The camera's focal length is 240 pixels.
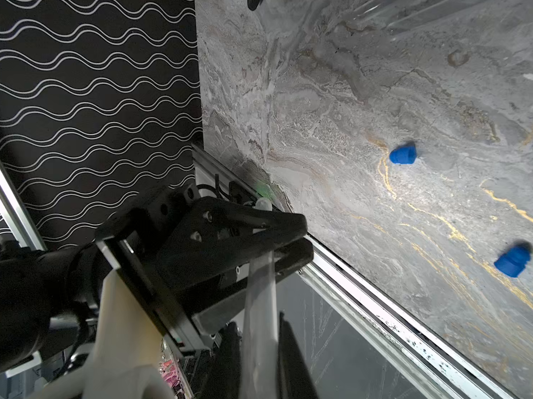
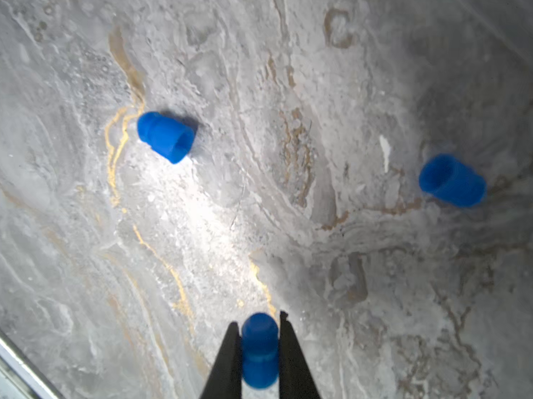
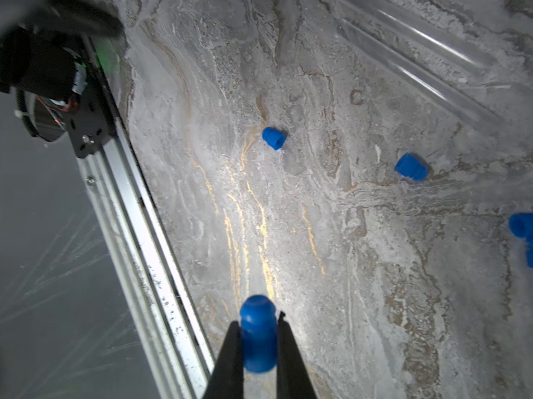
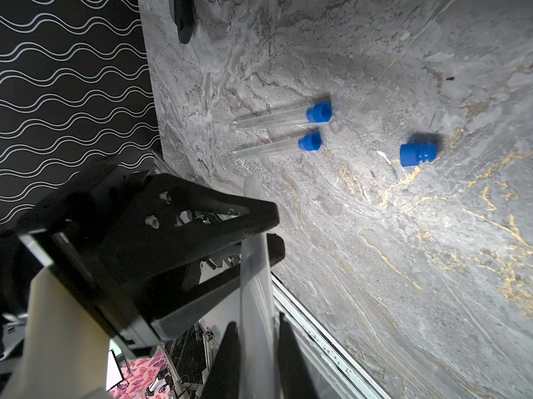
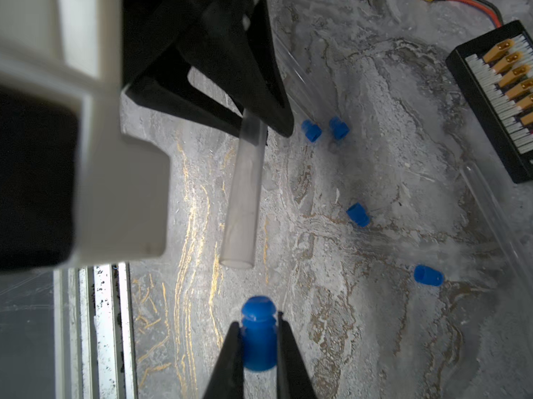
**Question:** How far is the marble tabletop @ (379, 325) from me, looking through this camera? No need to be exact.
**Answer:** 23 centimetres

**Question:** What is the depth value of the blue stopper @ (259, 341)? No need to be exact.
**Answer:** 8 centimetres

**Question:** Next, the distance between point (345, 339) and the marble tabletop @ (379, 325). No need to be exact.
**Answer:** 4 centimetres

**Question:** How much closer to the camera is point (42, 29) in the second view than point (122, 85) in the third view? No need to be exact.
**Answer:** 20 centimetres

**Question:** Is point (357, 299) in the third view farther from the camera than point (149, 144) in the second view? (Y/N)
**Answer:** Y

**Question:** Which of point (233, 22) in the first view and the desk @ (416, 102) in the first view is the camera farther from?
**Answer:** Point (233, 22) in the first view

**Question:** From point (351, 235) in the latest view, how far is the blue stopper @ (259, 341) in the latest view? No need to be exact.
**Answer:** 19 centimetres

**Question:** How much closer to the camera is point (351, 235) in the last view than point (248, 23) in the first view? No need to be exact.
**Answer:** 12 centimetres

